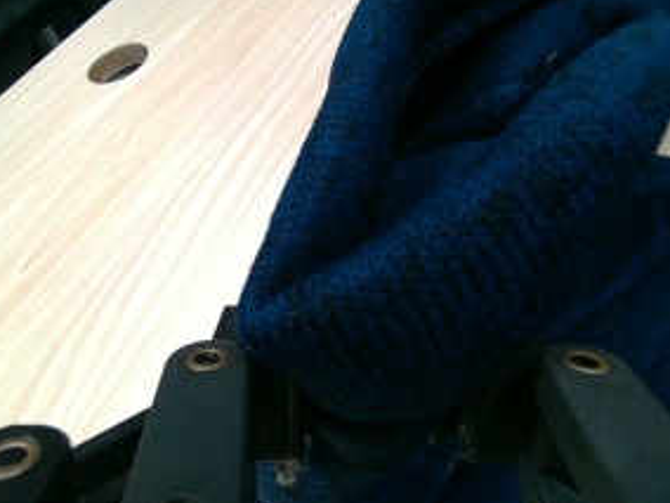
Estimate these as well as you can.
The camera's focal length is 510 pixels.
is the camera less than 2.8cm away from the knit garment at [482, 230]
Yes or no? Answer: no
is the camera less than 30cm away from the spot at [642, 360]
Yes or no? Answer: yes
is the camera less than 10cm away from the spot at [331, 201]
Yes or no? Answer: yes
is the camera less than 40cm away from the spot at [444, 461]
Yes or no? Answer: yes
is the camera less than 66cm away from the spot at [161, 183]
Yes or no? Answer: yes
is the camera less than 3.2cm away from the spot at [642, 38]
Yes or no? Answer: no
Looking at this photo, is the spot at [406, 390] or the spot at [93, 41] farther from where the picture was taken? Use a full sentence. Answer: Depth comparison of the spot at [406, 390] and the spot at [93, 41]: the farther is the spot at [93, 41].
